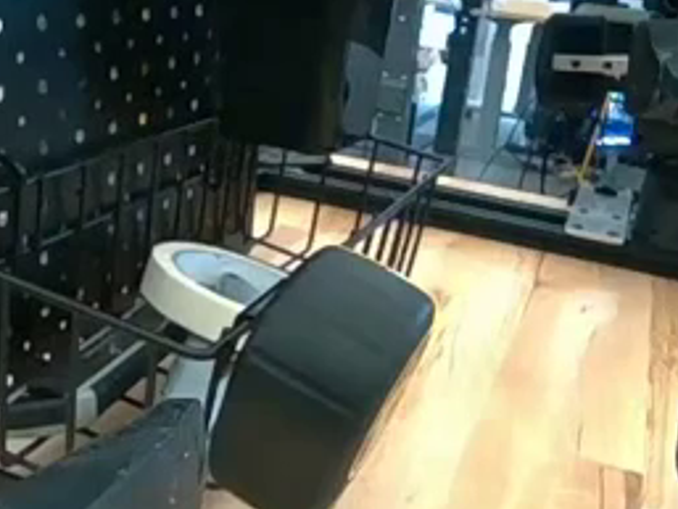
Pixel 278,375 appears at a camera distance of 27 cm.
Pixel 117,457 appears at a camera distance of 8 cm.
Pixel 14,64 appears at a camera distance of 35 cm.
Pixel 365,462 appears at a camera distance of 40 cm.
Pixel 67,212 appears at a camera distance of 40 cm.
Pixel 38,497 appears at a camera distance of 7 cm.
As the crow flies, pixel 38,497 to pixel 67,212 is 34 cm.
